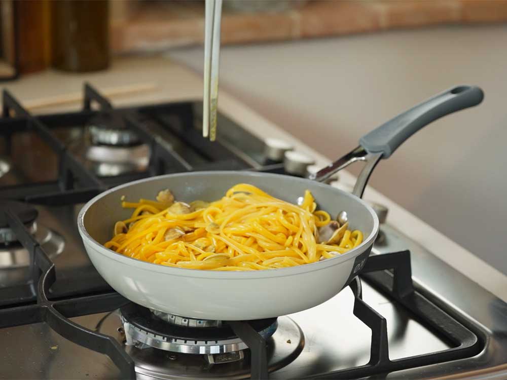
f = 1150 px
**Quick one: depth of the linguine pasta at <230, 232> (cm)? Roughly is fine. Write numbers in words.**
One hundred three centimetres.

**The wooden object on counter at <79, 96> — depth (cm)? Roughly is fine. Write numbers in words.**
One hundred seventy-six centimetres.

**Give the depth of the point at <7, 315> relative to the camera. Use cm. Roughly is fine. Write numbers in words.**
Ninety-nine centimetres.

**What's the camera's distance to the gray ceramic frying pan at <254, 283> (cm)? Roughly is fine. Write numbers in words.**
Ninety-two centimetres.

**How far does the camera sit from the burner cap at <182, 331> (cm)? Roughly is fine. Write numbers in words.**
Ninety-nine centimetres.

